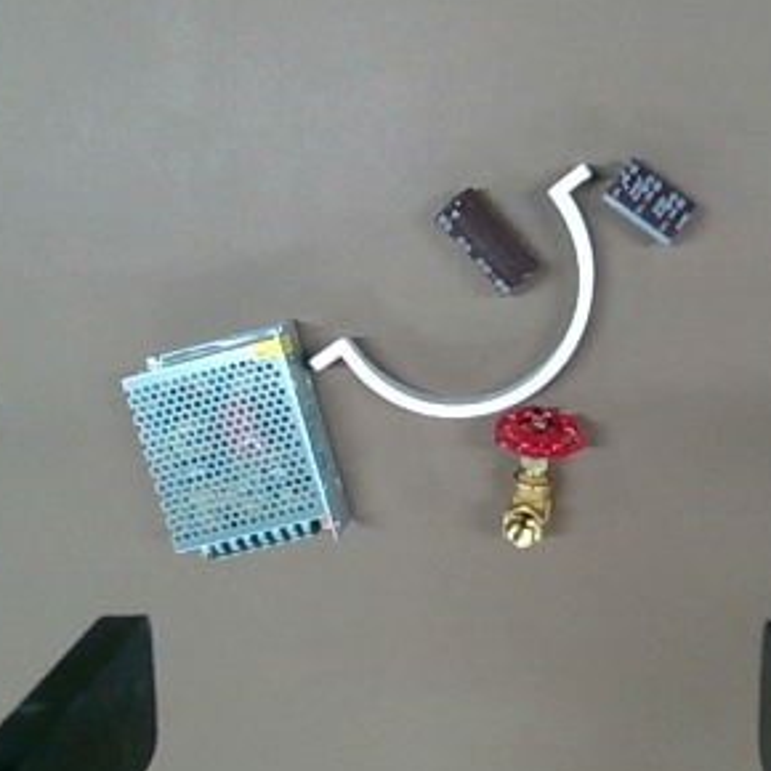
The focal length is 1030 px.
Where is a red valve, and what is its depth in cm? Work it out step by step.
Position in the image: (533, 434)
Edges: (495, 434), (583, 434)
Apparent size = 583 - 495 = 88 px
Physical size ~ 5.0 cm
Distance from the camera = focal length * physical size / apparent size = 1030 * 5.0 / 88 = 58.5 cm
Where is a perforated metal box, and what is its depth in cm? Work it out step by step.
Position in the image: (227, 410)
Edges: (205, 345), (266, 546)
Apparent size = sqrt((266 - 205)**2 + (546 - 345)**2) = 210 px
Physical size ~ 12.4 cm
Distance from the camera = focal length * physical size / apparent size = 1030 * 12.4 / 210 = 60.8 cm
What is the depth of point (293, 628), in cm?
64.6
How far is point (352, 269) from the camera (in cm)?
61.9
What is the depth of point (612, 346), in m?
0.613
